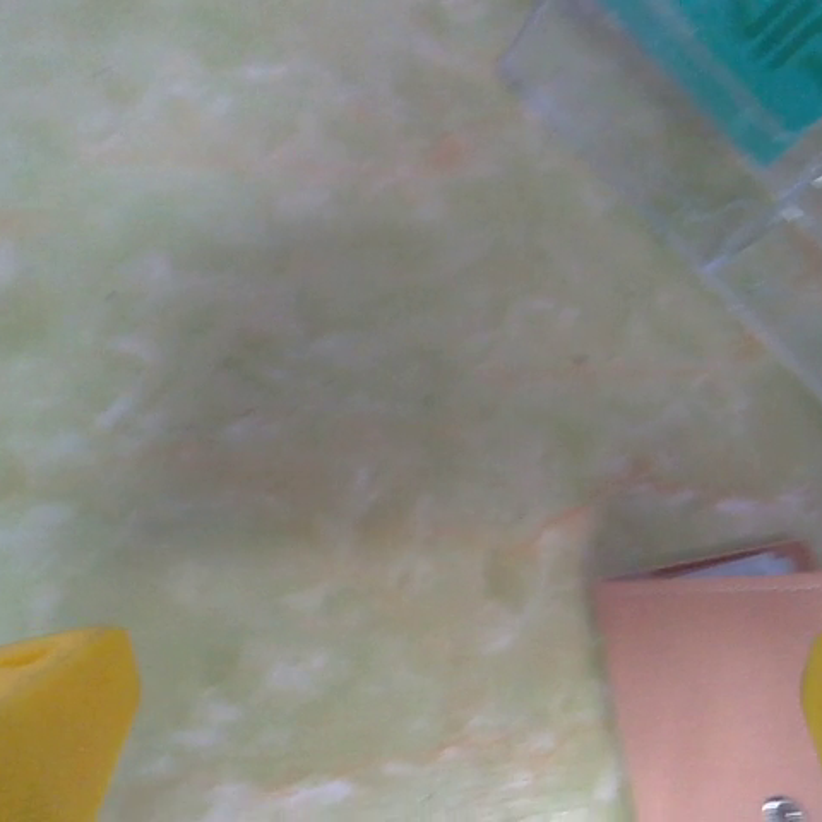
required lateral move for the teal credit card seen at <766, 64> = Right
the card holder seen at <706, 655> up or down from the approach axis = Down
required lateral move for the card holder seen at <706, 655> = Right
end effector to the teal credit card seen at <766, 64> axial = 16.4 cm
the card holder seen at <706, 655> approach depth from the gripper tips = 7.9 cm
